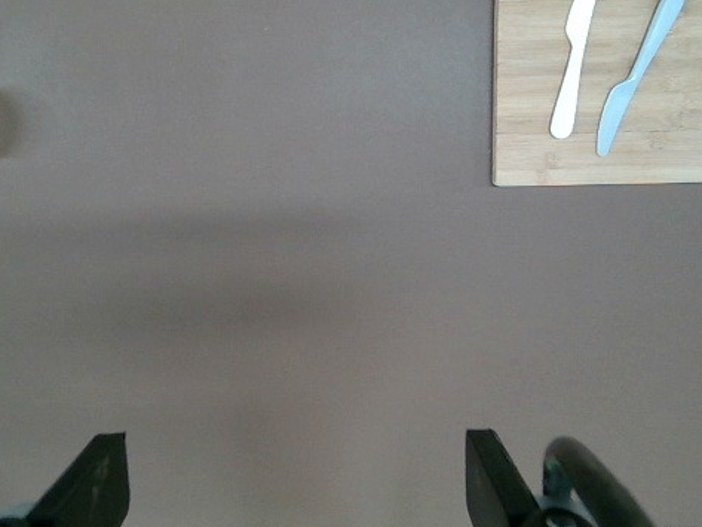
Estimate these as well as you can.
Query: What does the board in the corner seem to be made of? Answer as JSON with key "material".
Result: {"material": "wood"}
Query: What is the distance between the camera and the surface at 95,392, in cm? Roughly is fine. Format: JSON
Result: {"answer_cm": 68}
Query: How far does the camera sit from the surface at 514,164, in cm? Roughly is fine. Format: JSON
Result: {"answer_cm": 60}
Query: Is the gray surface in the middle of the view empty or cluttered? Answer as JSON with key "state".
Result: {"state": "empty"}
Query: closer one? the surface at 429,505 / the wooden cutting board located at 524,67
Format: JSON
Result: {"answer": "wooden cutting board located at 524,67"}
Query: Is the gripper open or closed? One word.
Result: Open
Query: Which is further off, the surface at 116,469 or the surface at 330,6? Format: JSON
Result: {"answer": "surface at 330,6"}
